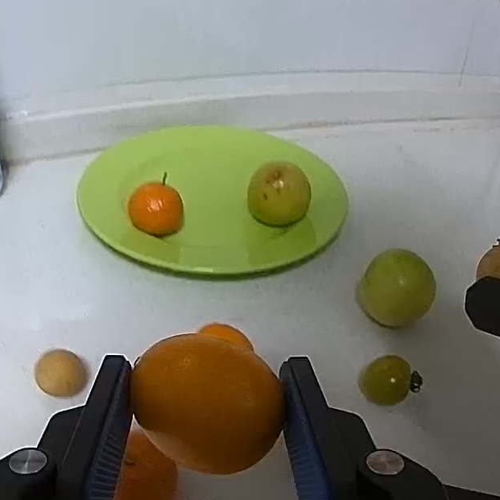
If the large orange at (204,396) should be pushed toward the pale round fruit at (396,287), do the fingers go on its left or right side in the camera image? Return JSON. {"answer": "left"}
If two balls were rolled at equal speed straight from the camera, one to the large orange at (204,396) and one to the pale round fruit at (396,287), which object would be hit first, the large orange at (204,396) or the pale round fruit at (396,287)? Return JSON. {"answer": "the large orange"}
